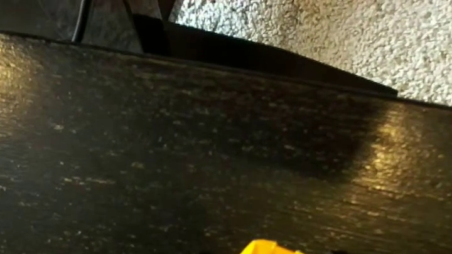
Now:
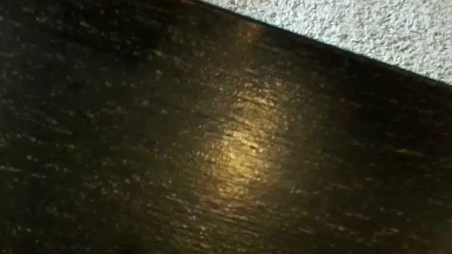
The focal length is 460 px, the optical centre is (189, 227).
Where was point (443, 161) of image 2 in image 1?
out of view
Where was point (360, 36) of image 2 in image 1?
out of view
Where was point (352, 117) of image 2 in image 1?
out of view
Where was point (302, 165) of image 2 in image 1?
out of view
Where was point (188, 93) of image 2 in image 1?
[399, 205]
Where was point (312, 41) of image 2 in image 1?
out of view
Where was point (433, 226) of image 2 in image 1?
out of view
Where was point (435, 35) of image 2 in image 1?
out of view
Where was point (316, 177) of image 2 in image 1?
out of view
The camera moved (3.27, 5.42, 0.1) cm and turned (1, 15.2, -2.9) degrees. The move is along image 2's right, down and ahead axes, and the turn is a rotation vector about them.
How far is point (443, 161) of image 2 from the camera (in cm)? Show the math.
Match in image 1: out of view, so can't triangulate
Depth ≈ 20.8 cm
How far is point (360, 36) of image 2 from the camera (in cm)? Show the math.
Match in image 1: out of view, so can't triangulate
Depth ≈ 71.0 cm
